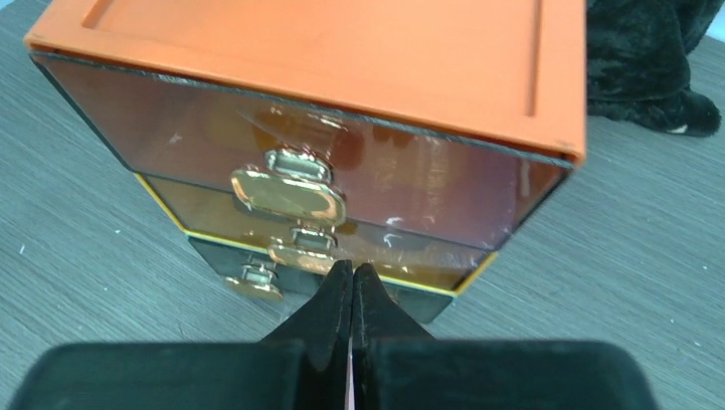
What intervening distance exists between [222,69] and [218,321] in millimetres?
225

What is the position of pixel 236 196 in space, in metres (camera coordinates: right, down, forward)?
(-0.054, -0.004, 0.185)

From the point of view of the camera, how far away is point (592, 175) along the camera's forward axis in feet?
1.23

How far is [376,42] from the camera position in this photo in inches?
5.27

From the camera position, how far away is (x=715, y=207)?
36.4cm

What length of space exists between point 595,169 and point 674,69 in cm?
9.2

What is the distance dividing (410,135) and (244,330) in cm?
22.9

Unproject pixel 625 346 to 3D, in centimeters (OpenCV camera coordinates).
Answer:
(18.9, 10.2, 30.8)

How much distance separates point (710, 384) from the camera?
298 millimetres

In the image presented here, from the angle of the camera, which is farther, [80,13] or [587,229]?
[587,229]

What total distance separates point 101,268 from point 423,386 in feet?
1.15

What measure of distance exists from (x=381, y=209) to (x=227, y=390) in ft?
0.45

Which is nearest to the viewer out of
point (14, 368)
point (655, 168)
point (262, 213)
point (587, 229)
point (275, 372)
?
point (275, 372)

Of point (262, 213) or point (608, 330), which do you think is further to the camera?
point (608, 330)

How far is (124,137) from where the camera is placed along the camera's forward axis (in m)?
0.16

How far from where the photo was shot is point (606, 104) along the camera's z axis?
1.250ft

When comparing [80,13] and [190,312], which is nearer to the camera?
[80,13]

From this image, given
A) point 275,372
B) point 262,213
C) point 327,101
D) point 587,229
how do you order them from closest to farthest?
point 275,372 < point 327,101 < point 262,213 < point 587,229

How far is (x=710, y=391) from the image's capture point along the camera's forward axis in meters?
0.30

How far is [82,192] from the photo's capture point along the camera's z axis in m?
0.35

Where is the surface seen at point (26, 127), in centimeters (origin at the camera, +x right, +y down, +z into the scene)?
(-29.0, -6.7, 37.2)

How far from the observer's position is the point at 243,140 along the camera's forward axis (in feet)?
0.47
